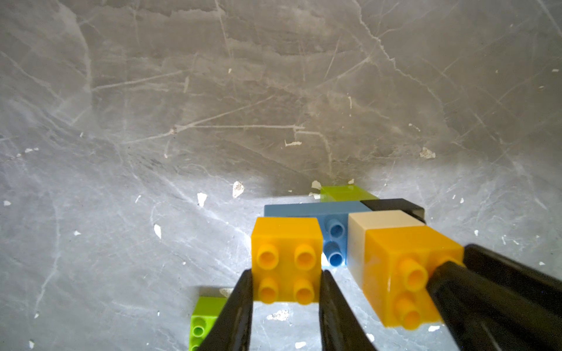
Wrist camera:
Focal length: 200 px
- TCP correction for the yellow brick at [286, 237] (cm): right by 0.1, up by 2.6
